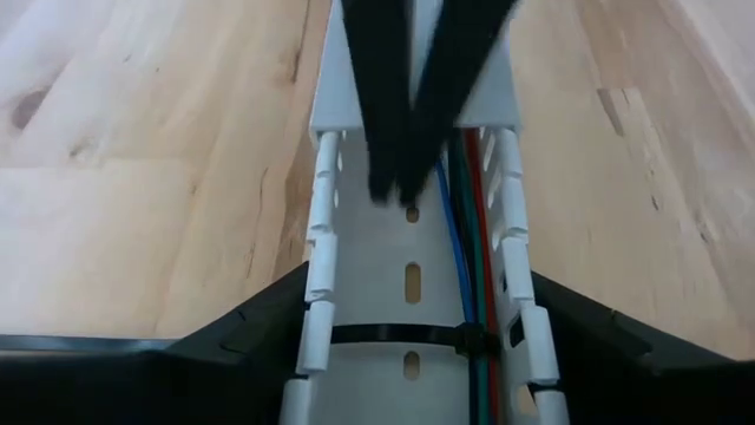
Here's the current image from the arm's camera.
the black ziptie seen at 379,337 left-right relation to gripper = left
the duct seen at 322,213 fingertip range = 1.5 inches
